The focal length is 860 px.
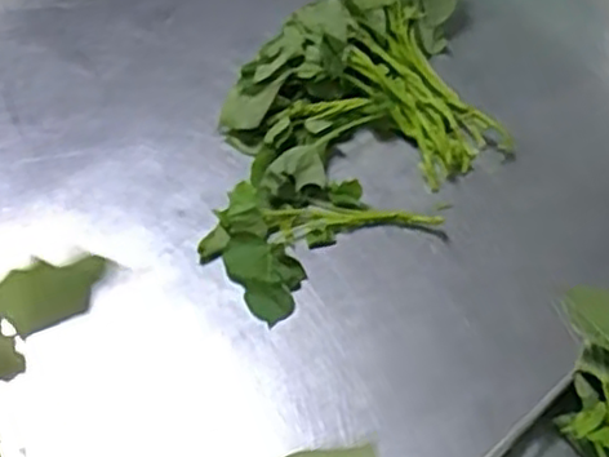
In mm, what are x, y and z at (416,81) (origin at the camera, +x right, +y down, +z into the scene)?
(101, -132, 769)

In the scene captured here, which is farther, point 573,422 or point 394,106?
point 394,106

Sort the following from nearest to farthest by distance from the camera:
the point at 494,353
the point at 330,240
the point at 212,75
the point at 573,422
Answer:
the point at 573,422
the point at 494,353
the point at 330,240
the point at 212,75

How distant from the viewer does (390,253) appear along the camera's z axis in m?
0.711

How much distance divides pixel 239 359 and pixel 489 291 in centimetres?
20.7

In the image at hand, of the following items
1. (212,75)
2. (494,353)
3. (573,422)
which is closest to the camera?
(573,422)

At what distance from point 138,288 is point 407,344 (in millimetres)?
219

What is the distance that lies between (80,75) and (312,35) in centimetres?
22.5

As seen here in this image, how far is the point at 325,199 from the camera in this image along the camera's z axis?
28.61 inches

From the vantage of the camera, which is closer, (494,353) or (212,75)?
(494,353)

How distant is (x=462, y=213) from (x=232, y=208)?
19.6 cm

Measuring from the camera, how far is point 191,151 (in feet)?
2.503

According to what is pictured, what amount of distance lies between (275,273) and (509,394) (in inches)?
8.03

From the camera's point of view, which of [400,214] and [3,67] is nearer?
[400,214]

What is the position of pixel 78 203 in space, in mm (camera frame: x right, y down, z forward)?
(-191, -21, 733)

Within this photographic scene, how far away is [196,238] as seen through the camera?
2.337 feet

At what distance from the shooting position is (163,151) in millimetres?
764

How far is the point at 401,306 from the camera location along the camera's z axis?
686 mm

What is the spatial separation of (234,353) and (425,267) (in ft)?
0.562

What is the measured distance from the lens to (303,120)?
2.453 feet

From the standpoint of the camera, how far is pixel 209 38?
0.822 m

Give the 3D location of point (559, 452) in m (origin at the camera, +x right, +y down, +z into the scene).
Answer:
(0.155, 0.136, 0.513)

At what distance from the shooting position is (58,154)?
2.494 ft
